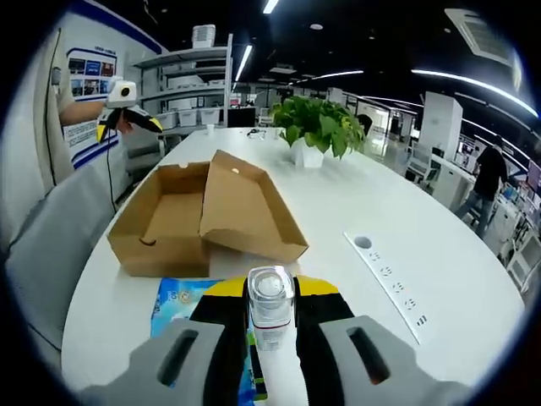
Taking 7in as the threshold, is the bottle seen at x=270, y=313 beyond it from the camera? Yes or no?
no

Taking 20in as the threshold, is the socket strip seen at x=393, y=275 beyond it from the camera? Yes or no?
no

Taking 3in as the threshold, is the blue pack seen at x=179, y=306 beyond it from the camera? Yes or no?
yes

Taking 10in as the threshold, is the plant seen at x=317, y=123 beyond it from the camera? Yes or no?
yes

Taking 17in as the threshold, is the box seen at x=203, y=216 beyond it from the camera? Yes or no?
no

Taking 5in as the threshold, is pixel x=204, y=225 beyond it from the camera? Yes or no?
yes

